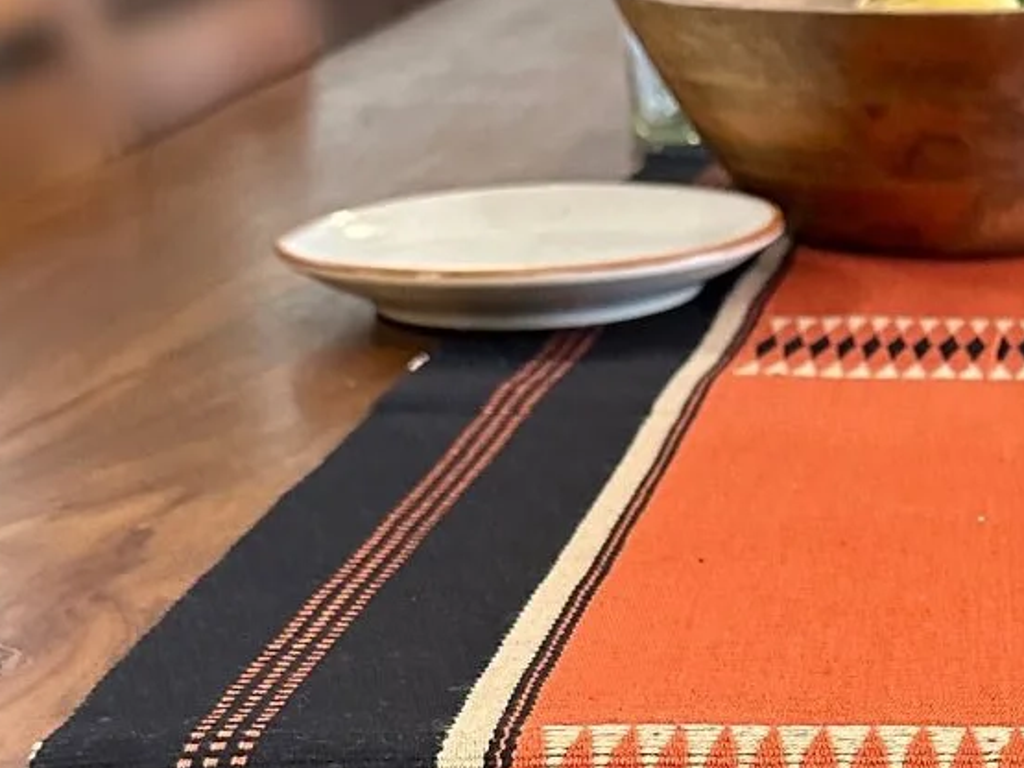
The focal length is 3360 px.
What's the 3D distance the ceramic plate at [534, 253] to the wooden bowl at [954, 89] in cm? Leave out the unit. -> 18.2
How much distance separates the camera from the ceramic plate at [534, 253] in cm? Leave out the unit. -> 125.0
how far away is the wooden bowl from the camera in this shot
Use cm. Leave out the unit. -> 116.5
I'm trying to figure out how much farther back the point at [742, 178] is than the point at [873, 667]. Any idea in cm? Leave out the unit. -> 40.8
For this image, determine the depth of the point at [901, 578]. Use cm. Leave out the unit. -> 91.7
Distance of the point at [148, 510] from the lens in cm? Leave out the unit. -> 100.0
